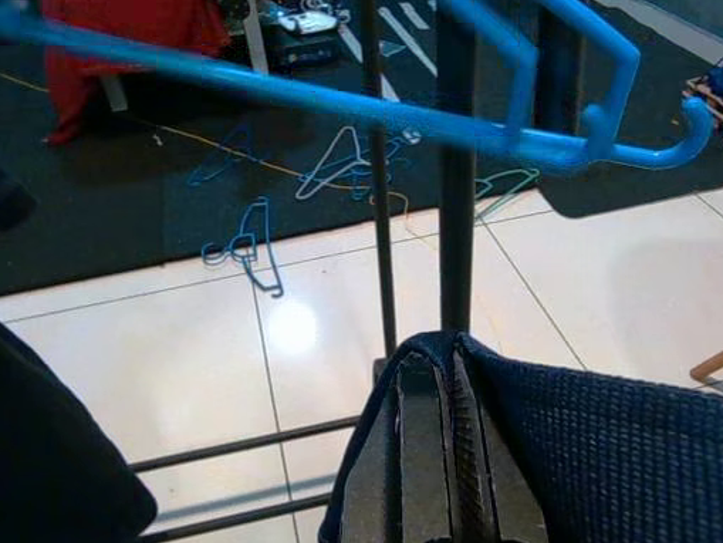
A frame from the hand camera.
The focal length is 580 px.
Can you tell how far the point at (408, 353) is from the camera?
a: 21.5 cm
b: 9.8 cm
b
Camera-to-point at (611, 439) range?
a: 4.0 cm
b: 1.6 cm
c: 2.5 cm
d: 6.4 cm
d
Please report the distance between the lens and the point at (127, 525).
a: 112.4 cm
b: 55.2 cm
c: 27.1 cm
b
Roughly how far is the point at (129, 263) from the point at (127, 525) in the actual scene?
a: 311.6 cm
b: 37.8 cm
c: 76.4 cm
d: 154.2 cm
c
